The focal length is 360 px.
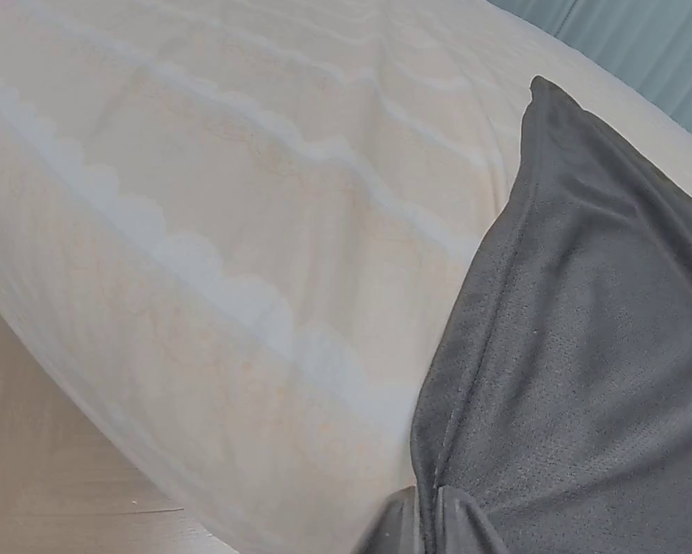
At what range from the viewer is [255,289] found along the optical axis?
11.2cm

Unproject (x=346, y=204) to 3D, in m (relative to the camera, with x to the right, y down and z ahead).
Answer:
(0.000, -0.028, 0.140)

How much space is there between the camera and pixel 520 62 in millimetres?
416

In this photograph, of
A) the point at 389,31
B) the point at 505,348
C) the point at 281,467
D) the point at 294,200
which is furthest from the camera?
the point at 389,31

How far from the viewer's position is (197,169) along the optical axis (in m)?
0.139

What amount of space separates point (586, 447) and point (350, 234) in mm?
115

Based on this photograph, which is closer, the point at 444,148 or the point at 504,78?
the point at 444,148

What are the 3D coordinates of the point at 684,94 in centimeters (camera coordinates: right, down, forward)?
(130.1, -79.8, 96.8)

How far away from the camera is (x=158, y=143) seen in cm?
14.5

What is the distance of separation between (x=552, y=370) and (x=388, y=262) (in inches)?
2.91

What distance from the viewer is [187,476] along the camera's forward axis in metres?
0.116

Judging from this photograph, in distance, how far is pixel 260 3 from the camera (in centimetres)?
30.6

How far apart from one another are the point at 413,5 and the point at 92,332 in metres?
0.586

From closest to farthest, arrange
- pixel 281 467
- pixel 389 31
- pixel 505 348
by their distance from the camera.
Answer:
pixel 281 467 < pixel 505 348 < pixel 389 31

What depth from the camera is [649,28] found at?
3.058ft

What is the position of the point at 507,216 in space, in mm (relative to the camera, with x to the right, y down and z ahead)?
(76, -30, 160)

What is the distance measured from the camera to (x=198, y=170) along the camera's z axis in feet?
0.455

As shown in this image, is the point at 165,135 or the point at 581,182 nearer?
the point at 165,135

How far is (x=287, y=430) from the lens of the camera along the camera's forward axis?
0.317 ft

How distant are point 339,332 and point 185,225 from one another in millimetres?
65

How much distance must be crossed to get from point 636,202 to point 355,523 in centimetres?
26.6

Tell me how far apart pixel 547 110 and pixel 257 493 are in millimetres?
341

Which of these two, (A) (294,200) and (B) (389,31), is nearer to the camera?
(A) (294,200)
